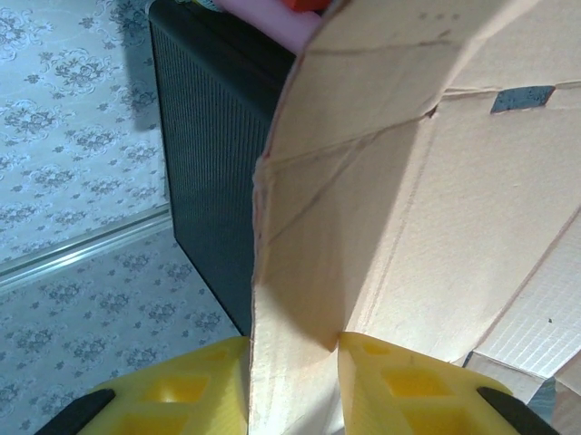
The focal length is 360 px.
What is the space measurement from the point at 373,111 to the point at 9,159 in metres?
0.53

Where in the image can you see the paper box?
(436, 181)

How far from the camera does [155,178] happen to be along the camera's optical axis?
0.66m

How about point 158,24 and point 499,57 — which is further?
point 158,24

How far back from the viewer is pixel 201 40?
23.5cm

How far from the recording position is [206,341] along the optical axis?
2.182 feet

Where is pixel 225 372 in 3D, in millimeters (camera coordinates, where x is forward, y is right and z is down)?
(71, -13, 31)

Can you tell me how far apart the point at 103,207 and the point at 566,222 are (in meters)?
0.67

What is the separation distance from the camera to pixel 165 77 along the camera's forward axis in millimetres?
288

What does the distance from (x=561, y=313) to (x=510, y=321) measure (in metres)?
0.02

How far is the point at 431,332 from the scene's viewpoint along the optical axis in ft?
0.51

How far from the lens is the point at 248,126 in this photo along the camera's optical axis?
0.708ft

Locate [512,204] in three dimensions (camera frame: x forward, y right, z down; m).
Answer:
(0.133, 0.084, -0.005)

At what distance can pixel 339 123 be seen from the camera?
69 mm

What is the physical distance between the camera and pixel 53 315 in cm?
61.3

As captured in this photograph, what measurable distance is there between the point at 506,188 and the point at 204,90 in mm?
196

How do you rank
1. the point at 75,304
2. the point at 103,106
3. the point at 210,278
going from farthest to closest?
1. the point at 75,304
2. the point at 103,106
3. the point at 210,278
